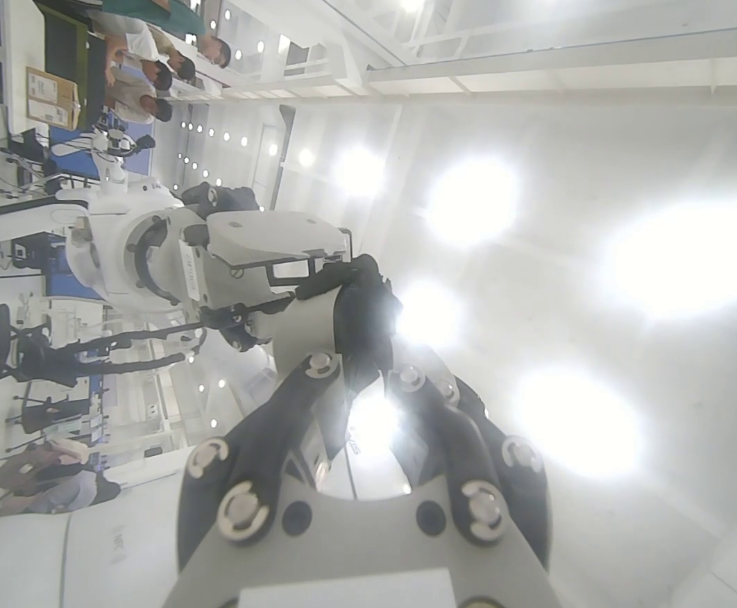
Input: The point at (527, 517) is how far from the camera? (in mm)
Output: about 70 mm
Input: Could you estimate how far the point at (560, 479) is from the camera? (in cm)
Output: about 227.7 cm
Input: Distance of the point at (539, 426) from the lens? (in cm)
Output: about 220.9 cm
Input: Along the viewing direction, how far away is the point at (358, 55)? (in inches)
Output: about 107.4 in
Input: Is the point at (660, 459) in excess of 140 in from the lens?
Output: no
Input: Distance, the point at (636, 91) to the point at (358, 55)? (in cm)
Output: about 216.0 cm
